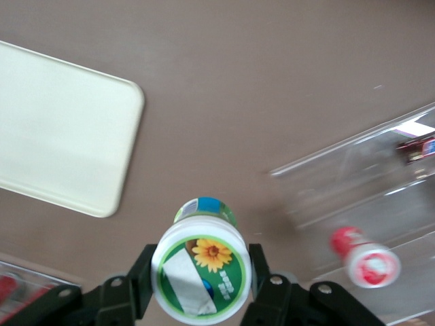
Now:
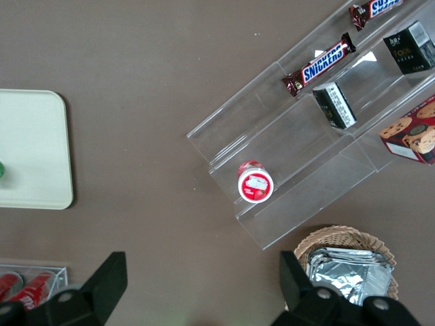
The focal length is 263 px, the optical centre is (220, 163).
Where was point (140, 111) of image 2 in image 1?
[225, 132]
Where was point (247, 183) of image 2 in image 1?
[367, 262]
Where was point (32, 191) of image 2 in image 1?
[70, 187]
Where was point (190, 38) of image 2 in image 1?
[307, 71]
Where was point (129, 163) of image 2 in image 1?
[193, 185]
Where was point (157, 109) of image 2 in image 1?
[245, 136]
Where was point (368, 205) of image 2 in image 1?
out of view
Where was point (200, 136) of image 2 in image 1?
[284, 178]
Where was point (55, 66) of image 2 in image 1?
[146, 57]
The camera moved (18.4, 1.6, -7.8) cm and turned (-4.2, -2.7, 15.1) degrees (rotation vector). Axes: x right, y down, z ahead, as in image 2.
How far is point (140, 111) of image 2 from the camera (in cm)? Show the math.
Same point in image 1: (225, 132)
Lens distortion: small
Without the rotation = (225, 132) rotated by (4.2, 2.7, -15.1) degrees = (226, 111)
Disparity in x = 226 − 140 = 86 px
Pixels from centre = 226 − 220 = 6 px
Depth = (focal length × move right − pixels from centre × move ahead) / disparity = (263 × 18.4 − 6 × (-7.8)) / 86 = (4839.2 − (-46.8)) / 86 = 4886 / 86 = 56.8 cm
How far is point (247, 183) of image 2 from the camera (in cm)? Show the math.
Same point in image 1: (367, 262)
Lens distortion: small
Without the rotation = (367, 262) rotated by (4.2, 2.7, -15.1) degrees = (399, 200)
Disparity in x = 399 − 247 = 152 px
Pixels from centre = 399 − 220 = 179 px
Depth = (focal length × move right − pixels from centre × move ahead) / disparity = (263 × 18.4 − 179 × (-7.8)) / 152 = (4839.2 − (-1396.2)) / 152 = 6235.4 / 152 = 41.0 cm
